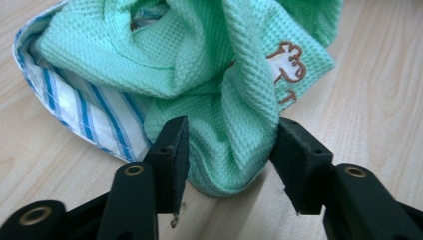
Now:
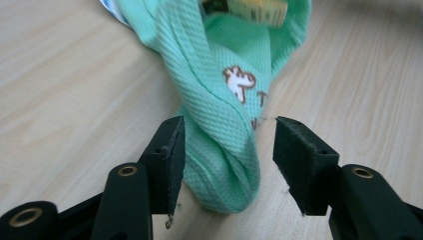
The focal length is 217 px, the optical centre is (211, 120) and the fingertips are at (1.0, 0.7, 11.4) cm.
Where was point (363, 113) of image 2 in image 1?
[389, 72]
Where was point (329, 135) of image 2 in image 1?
[352, 96]
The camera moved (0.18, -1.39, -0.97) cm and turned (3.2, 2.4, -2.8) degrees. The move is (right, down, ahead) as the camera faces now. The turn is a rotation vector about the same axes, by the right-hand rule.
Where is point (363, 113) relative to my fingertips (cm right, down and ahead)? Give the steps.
Match in image 1: (389, 72)
Lens distortion: small
Without the rotation = (389, 72) rotated by (-3.2, -2.4, 2.8) degrees = (374, 94)
Disparity in y = 94 - 113 = -19 px
Pixels from centre = 94 - 120 = -26 px
Depth = (focal length * move down - pixels from centre * move ahead) / disparity = (217 * (-1.39) - (-26) * (-0.97)) / (-19) = (-301.63 - 25.22) / (-19) = -326.85 / (-19) = 17.2 cm
Right of the camera ~ 12.2 cm
Down from the camera ~ -0.5 cm
Offset = (right, down, depth) - fingertips = (12.2, -0.5, 17.2) - (1.0, 0.7, 11.4) = (11.2, -1.2, 5.8) cm
Between the fingers? no
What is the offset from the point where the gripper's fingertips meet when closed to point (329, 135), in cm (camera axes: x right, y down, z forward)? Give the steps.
Match in image 1: (352, 96)
Lens distortion: small
Without the rotation = (352, 96) rotated by (-3.2, -2.4, 2.8) degrees = (340, 115)
Disparity in y = 115 - 135 = -20 px
Pixels from centre = 115 - 120 = -5 px
Depth = (focal length * move down - pixels from centre * move ahead) / disparity = (217 * (-1.39) - (-5) * (-0.97)) / (-20) = (-301.63 - 4.85) / (-20) = -306.48 / (-20) = 15.3 cm
Right of the camera = (x - centre x) * depth / focal length = (329 - 211) * 15.3 / 217 = 8.3 cm
Down from the camera = (y - centre y) * depth / focal length = (135 - 120) * 15.3 / 217 = 1.1 cm
Offset = (right, down, depth) - fingertips = (8.3, 1.1, 15.3) - (1.0, 0.7, 11.4) = (7.3, 0.4, 3.9) cm
Between the fingers? no
